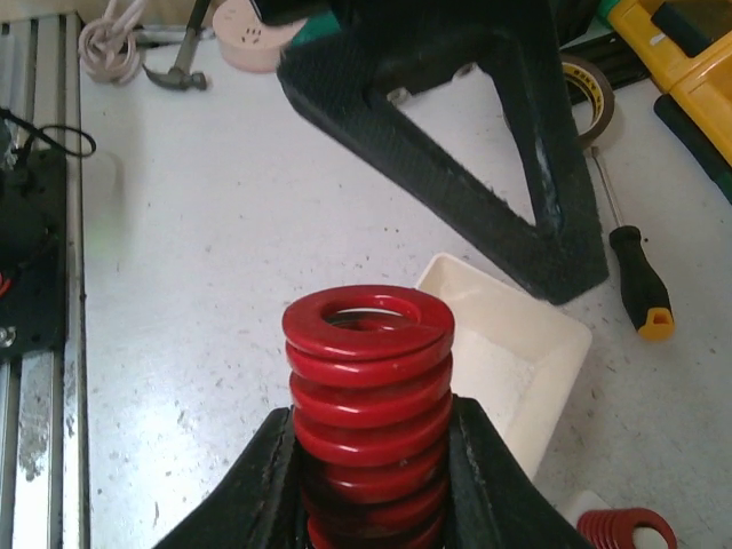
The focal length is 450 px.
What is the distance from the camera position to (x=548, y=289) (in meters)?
0.103

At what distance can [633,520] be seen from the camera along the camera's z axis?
0.226 meters

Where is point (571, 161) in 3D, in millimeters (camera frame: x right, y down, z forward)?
(44, -24, 94)

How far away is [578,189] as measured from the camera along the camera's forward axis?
9.6 cm

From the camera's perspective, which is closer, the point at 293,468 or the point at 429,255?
the point at 293,468

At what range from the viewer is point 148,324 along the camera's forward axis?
1.111ft

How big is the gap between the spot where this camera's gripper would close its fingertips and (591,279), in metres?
0.062

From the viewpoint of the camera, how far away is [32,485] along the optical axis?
11.33 inches

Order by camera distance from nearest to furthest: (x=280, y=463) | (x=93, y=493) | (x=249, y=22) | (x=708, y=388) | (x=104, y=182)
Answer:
1. (x=280, y=463)
2. (x=93, y=493)
3. (x=708, y=388)
4. (x=104, y=182)
5. (x=249, y=22)

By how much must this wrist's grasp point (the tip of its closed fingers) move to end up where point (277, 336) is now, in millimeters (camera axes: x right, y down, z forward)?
(-65, 15, 240)

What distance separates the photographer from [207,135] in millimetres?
426

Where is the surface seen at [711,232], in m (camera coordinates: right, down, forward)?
(0.306, -0.035, 0.385)

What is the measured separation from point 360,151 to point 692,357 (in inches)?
14.32

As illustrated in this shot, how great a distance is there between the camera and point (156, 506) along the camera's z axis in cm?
28.2

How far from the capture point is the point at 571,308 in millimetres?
352

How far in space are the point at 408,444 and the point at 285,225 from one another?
0.322 metres

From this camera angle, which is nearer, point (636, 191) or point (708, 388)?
point (708, 388)

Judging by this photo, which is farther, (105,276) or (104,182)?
(104,182)

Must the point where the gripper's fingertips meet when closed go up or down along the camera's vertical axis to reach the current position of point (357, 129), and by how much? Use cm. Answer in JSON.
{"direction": "up", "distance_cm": 6.0}

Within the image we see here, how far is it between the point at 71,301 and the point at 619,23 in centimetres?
58.5

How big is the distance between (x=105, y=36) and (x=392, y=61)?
509mm

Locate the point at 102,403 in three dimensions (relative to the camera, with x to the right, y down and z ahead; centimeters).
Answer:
(-18.4, 9.2, 31.1)

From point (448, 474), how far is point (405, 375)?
25 mm

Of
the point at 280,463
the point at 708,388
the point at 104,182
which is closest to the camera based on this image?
the point at 280,463

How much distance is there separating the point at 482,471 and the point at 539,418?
240mm

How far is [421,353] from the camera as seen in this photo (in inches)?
2.95

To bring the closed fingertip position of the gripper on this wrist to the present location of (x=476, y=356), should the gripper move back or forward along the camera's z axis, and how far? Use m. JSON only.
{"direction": "forward", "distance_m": 0.235}
